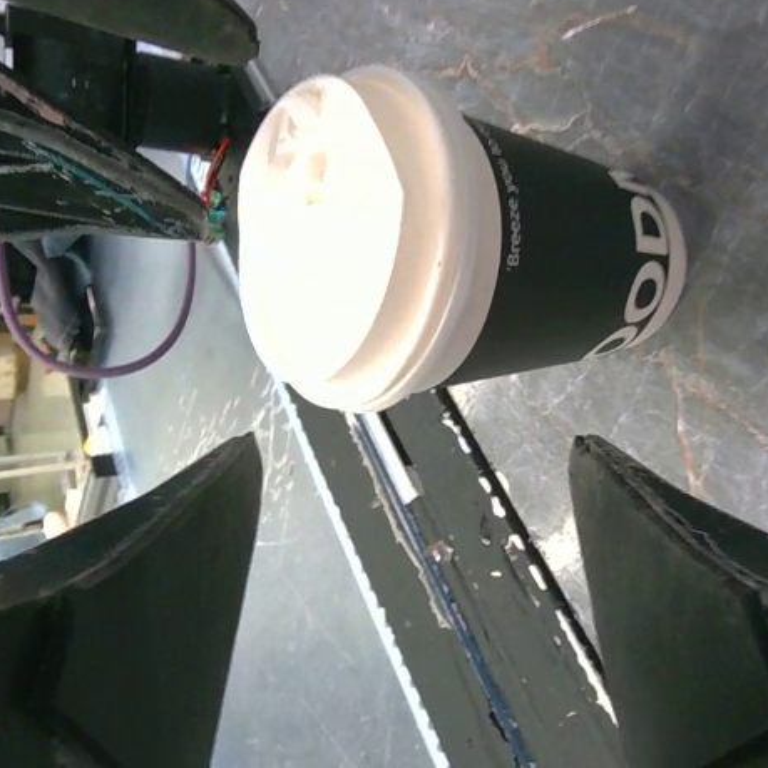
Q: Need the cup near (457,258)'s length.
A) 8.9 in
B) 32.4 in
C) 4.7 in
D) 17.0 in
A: C
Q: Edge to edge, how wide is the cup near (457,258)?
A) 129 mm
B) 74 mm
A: B
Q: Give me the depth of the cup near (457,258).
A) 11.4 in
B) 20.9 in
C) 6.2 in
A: C
